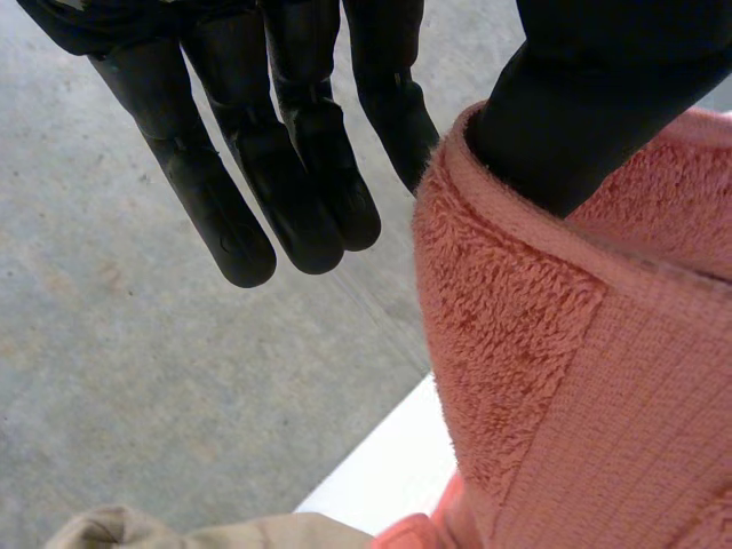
Question: Give me the range from the camera to the spot at pixel (395, 278). Measure in cm.
Answer: About 70.9 cm

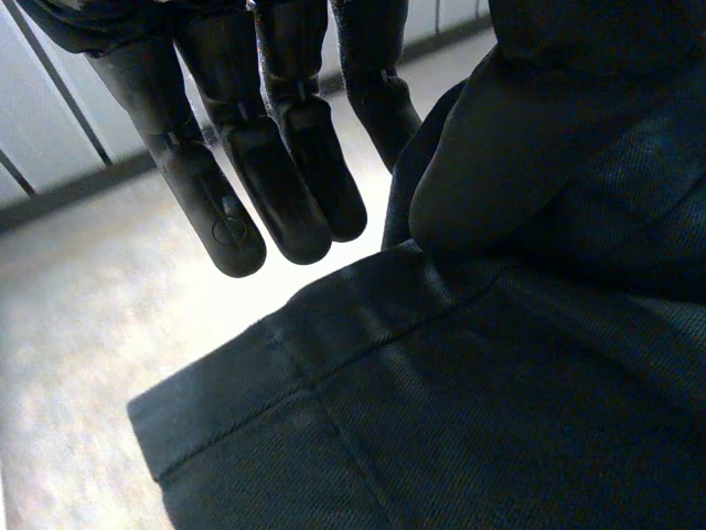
Question: Give me the range from the camera to the spot at pixel (71, 426). Measure in cm.
Answer: About 75.8 cm

